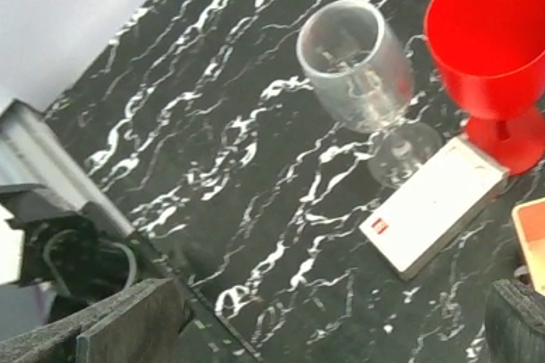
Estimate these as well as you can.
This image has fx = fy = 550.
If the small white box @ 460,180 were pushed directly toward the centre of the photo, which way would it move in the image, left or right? left
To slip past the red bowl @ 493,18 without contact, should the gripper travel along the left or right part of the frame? left
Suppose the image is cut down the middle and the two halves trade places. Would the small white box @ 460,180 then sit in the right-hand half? no
